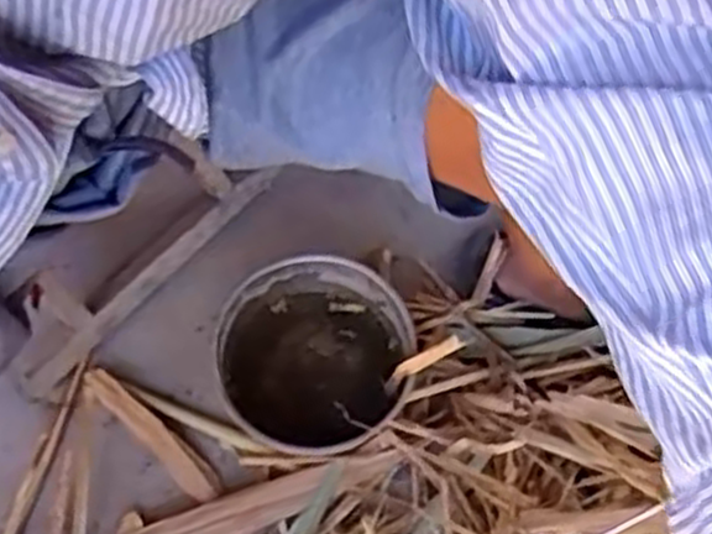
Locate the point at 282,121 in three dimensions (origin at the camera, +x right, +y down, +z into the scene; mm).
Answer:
(-40, -80, 537)

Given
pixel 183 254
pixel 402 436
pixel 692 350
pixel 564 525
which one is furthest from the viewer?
pixel 183 254

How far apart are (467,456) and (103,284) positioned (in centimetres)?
35.0

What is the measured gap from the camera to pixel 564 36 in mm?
329

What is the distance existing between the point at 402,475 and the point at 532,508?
12.8cm

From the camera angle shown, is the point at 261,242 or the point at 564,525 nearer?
the point at 564,525

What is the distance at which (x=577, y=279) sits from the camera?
36.0 centimetres

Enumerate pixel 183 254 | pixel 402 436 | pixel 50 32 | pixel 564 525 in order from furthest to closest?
pixel 183 254 → pixel 402 436 → pixel 564 525 → pixel 50 32

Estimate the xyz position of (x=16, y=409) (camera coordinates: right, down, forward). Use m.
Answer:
(-0.283, 0.119, 0.827)

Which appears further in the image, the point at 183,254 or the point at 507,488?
the point at 183,254

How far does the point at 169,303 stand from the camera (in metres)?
0.886

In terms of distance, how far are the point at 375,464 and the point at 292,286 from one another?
0.542ft

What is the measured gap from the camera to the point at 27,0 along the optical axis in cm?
36.3

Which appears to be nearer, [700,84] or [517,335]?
[700,84]

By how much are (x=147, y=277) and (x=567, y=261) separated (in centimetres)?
56.1

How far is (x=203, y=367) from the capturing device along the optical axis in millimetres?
852

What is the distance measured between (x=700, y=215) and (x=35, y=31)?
0.259 meters

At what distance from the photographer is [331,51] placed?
488mm

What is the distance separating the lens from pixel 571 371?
81.5 cm

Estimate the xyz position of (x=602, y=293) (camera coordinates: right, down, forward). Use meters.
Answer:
(0.090, 0.010, 0.353)

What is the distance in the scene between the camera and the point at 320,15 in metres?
0.479

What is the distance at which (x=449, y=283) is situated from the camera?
2.855ft

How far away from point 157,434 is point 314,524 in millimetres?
151
